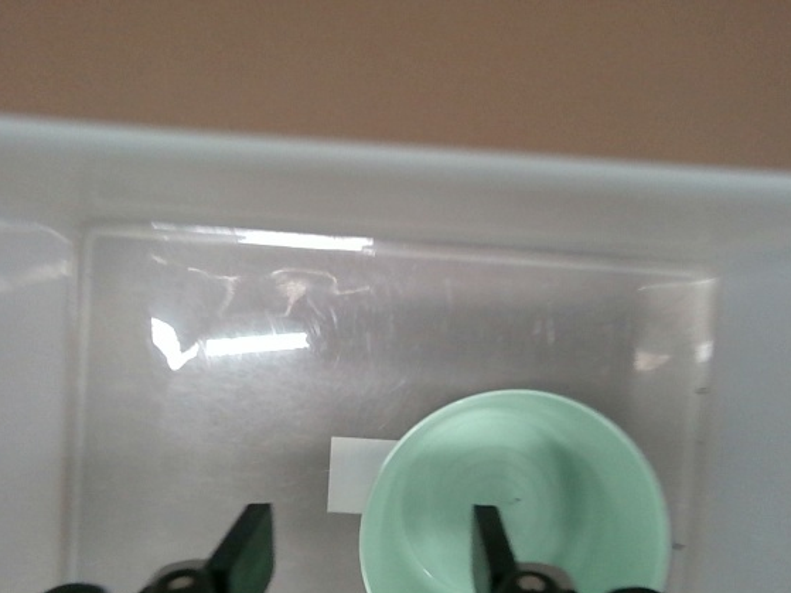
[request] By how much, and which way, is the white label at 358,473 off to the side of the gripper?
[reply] 1.1 centimetres to the left
